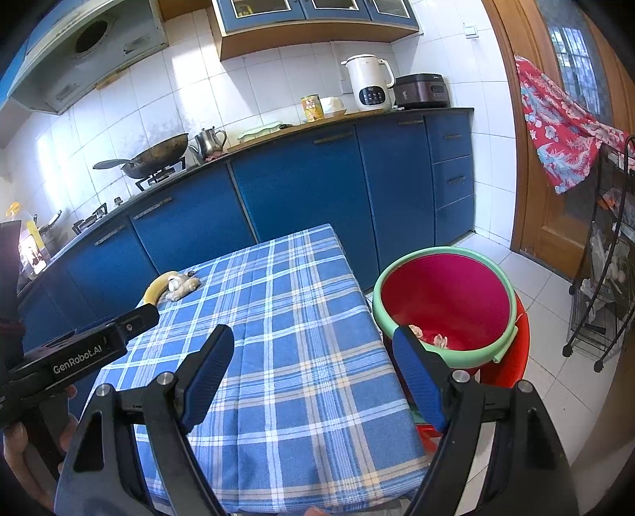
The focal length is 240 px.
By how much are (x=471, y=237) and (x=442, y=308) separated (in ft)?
3.628

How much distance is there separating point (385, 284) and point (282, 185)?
54.0 centimetres

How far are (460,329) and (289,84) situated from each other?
1.340 metres

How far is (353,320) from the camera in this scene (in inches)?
12.71

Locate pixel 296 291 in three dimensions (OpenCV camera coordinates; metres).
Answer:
(-0.033, 0.049, 0.412)

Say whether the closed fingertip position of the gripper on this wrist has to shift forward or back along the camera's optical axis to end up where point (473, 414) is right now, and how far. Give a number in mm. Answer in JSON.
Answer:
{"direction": "back", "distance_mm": 76}

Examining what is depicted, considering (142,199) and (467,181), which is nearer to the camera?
(142,199)

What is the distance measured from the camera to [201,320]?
1.335 feet

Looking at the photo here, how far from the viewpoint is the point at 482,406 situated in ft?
0.182

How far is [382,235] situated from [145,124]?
4.302 ft

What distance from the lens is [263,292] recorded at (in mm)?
435

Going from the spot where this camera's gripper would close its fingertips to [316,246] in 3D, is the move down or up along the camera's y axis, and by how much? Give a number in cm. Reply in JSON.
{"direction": "up", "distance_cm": 7.1}

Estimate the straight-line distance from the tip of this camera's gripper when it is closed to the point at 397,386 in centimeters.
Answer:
15.7

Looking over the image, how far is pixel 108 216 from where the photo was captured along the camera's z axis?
57.7 cm

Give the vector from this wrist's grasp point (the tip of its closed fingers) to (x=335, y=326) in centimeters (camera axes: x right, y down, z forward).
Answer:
(2.5, 5.0, 19.2)

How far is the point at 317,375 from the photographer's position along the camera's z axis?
261mm

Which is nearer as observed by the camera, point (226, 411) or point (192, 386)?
point (192, 386)

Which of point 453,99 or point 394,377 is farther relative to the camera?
point 453,99

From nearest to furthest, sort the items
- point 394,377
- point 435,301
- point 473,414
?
point 473,414 → point 394,377 → point 435,301

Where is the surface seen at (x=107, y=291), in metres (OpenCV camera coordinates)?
(-0.786, 0.108, 0.663)

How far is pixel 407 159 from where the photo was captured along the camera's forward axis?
3.050 feet

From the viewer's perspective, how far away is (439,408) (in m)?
0.063

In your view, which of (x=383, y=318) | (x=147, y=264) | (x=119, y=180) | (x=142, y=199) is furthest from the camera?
(x=119, y=180)

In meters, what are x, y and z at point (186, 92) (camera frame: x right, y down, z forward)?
(-0.652, -0.859, 0.875)

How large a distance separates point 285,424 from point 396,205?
97.1 cm

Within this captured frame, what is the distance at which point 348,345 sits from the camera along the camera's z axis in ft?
0.950

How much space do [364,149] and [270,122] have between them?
595 millimetres
